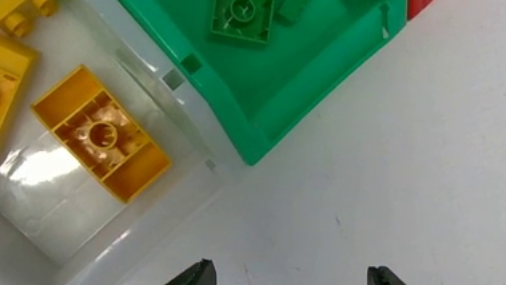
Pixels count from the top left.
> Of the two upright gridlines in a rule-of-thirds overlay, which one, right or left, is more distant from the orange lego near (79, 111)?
right
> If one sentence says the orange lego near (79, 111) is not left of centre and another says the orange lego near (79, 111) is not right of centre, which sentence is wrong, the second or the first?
the first
